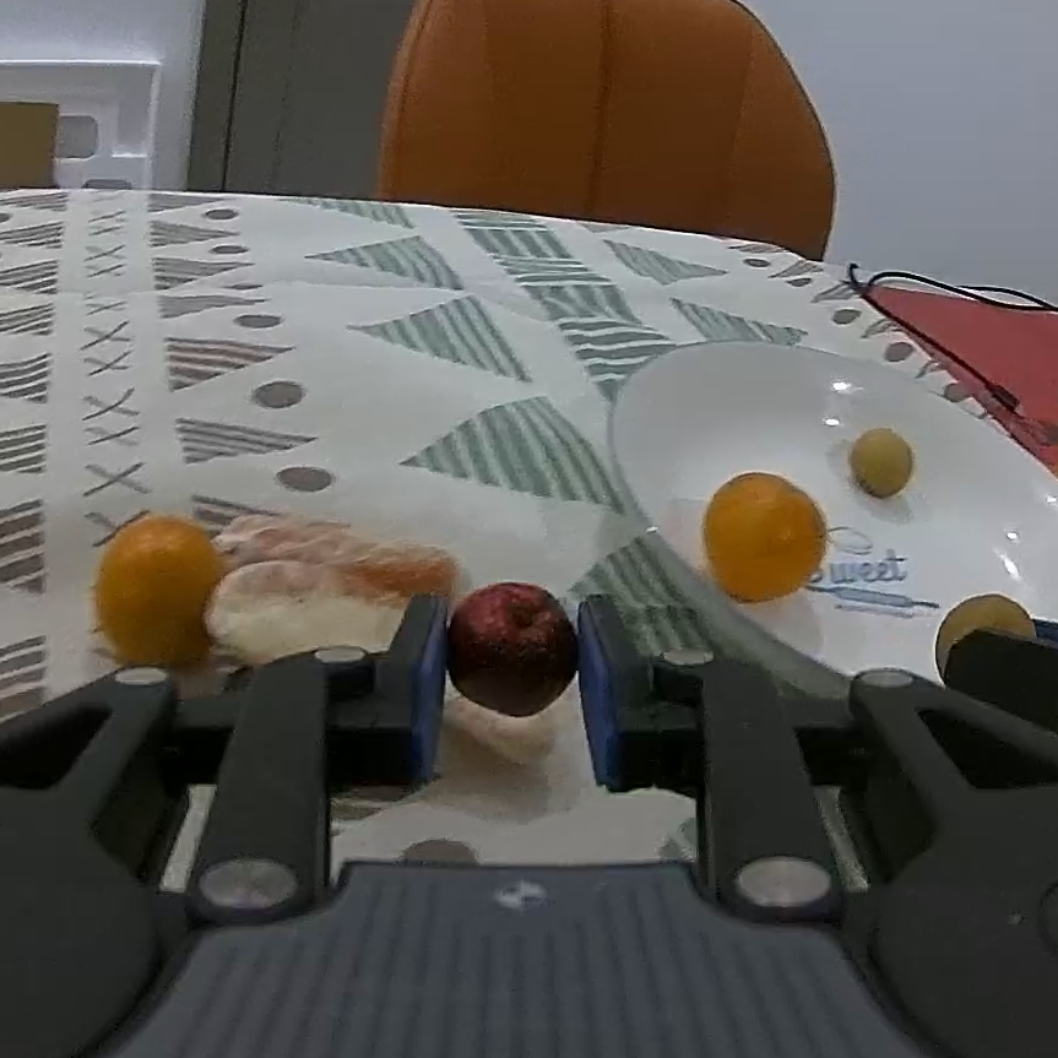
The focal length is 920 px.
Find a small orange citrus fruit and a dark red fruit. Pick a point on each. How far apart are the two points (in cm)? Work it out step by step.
Small orange citrus fruit: pixel (761, 525), depth ≈ 27.2 cm
Dark red fruit: pixel (510, 635), depth ≈ 13.3 cm
Offset across the image ≈ 7.6 cm
Depth offset = 27.2 − 13.3 = 13.9 cm
Straight-line distance = √(offset across the image² + depth offset²) = √(7.6² + 13.9²) = 15.8 cm
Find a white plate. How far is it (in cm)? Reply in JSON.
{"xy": [980, 520], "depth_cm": 34.3}
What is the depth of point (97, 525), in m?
0.250
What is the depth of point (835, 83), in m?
1.295
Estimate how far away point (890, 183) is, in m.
1.198
